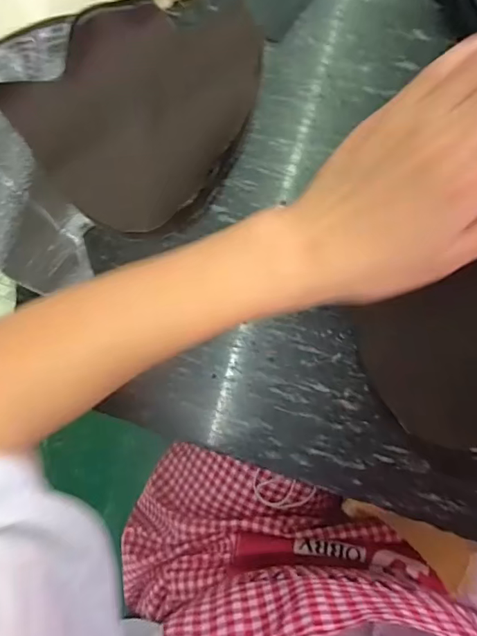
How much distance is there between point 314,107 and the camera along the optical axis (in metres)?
0.302

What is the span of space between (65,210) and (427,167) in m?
0.227

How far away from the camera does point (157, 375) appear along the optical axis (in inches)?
12.73

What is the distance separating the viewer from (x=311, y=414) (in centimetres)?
31.6

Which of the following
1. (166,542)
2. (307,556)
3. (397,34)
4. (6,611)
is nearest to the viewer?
(6,611)

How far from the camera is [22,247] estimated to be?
0.323 meters

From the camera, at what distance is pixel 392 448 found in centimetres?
31.2

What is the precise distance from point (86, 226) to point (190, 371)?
12.1 cm

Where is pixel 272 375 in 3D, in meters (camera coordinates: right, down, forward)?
(0.021, 0.036, 0.317)

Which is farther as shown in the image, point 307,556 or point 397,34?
point 307,556

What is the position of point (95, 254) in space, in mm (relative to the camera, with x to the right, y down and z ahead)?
(-98, -44, 321)

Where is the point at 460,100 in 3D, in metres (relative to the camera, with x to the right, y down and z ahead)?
(0.094, -0.094, 0.208)

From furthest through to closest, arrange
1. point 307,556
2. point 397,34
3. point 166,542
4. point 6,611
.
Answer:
point 166,542 → point 307,556 → point 397,34 → point 6,611

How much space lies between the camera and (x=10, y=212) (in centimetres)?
32.1

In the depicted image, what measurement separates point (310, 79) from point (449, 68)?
104mm

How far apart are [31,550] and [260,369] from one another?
0.164m

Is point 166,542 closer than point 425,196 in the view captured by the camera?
No

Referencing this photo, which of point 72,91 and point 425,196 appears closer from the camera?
point 425,196

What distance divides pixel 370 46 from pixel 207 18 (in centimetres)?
10.5

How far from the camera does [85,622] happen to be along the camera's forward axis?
0.225 metres

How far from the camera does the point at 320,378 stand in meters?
0.314

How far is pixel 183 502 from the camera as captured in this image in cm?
47.1

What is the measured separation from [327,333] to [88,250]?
167 mm
